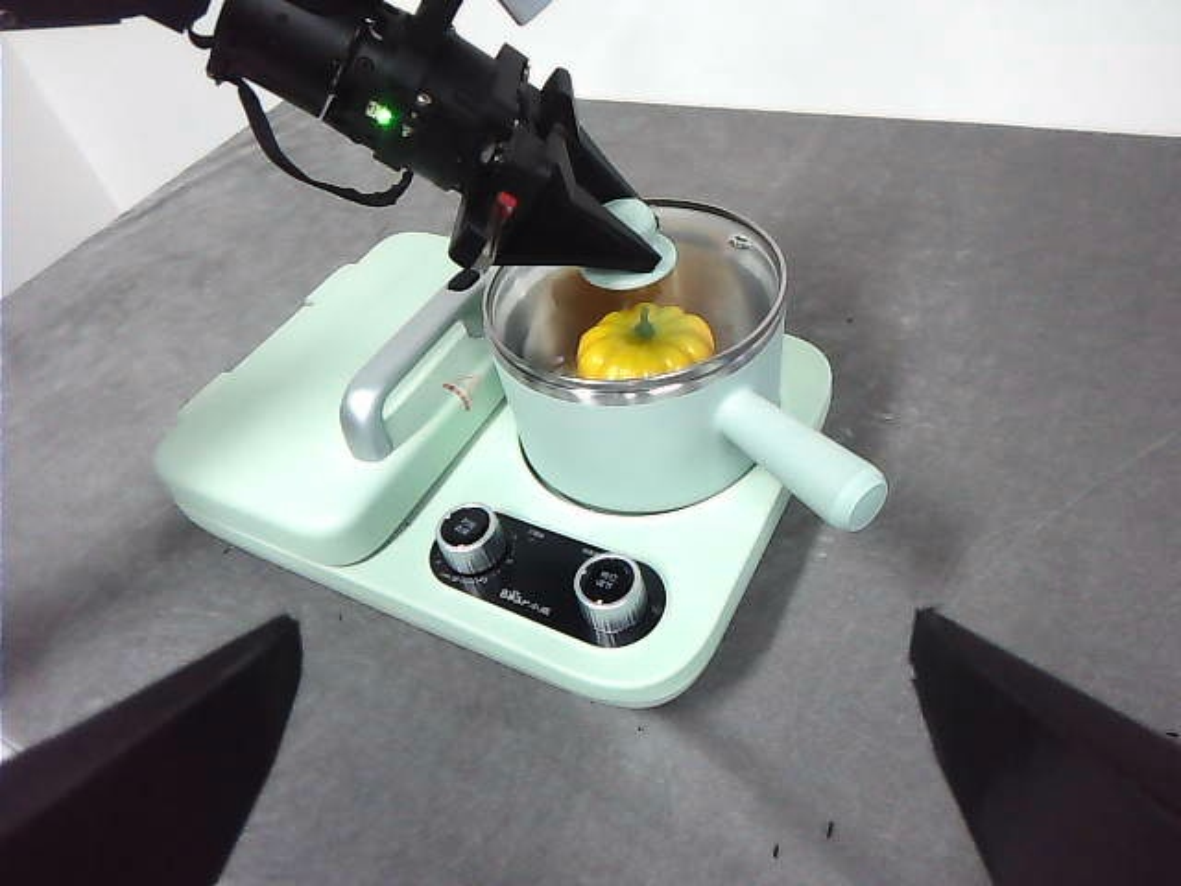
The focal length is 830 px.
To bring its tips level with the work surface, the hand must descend 292 millimetres.
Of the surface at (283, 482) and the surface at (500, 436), the surface at (283, 482) is higher.
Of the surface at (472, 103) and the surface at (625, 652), the surface at (472, 103) is higher.
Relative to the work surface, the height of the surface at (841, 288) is 0 millimetres.
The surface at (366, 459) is 91 millimetres above the work surface.
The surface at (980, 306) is 0 millimetres above the work surface.
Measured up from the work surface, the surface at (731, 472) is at 64 millimetres.
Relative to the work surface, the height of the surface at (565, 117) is 218 millimetres.
